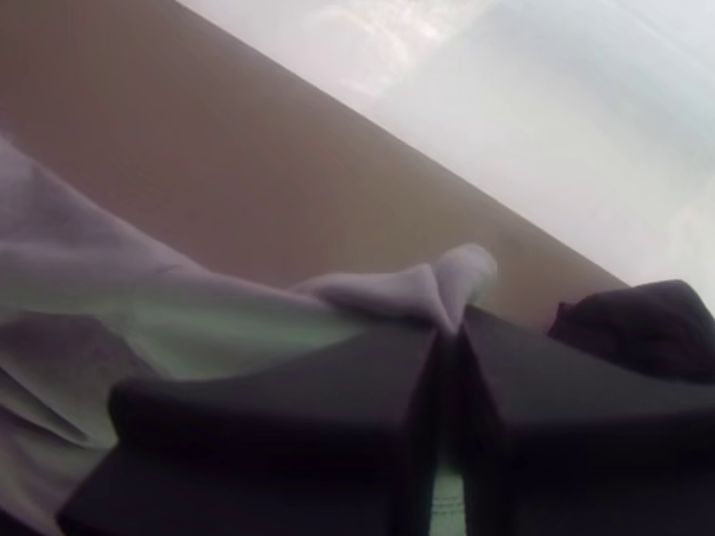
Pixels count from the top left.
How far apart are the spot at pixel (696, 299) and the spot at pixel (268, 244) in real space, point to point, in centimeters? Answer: approx. 38.4 centimeters
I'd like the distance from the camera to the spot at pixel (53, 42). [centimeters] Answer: approx. 44.2 centimeters
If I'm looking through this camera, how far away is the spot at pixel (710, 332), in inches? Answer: approx. 13.4 inches
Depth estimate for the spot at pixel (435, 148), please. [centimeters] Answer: approx. 59.4 centimeters
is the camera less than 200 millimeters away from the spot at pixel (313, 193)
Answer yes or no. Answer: no
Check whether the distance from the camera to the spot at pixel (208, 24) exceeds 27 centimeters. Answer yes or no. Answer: yes
